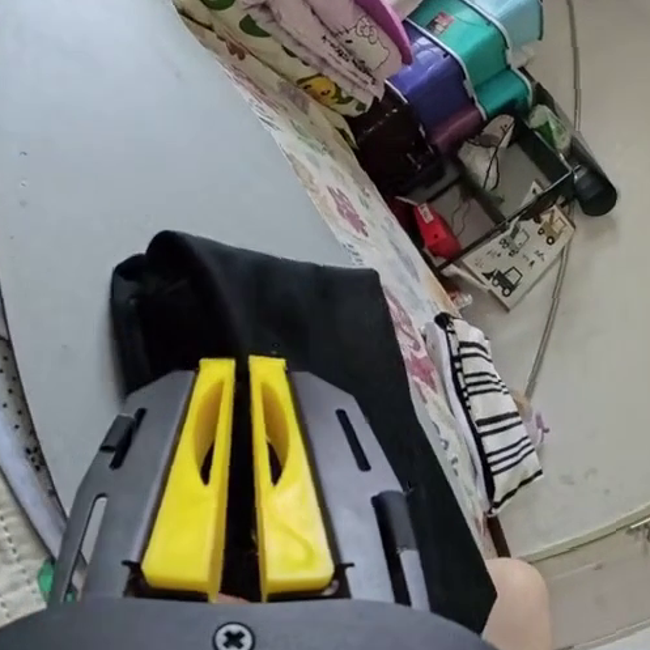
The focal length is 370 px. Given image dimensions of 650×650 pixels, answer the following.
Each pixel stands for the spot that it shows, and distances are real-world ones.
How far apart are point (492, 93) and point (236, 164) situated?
2.372 metres

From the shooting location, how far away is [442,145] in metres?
2.250

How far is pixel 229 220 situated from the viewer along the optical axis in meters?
0.357

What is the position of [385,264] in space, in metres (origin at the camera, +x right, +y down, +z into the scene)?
(0.149, -0.146, 0.896)

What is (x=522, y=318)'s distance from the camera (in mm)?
2456

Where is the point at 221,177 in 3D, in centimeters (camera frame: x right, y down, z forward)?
(-11.3, -17.3, 39.6)

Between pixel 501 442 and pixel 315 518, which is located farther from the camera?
pixel 501 442

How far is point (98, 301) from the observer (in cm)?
18.4

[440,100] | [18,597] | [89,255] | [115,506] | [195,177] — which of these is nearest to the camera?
[115,506]

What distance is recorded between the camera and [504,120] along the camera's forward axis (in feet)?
6.854

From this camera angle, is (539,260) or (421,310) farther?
(539,260)

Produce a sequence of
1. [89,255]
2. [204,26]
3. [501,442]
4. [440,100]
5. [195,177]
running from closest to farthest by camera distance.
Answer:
[89,255]
[195,177]
[501,442]
[204,26]
[440,100]

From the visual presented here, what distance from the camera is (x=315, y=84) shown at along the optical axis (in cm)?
133.7

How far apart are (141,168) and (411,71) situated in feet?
6.948

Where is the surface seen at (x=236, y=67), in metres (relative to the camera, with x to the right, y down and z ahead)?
(-0.221, -0.769, 0.920)

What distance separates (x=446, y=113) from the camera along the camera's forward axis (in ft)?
6.819

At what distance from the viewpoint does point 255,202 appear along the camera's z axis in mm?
433

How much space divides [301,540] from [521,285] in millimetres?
2759

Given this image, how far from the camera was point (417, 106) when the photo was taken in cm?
193.8

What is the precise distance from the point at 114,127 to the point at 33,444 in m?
0.292

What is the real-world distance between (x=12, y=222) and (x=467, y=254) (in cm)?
251.2

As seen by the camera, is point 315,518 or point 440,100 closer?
point 315,518

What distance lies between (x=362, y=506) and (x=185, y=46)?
887 millimetres
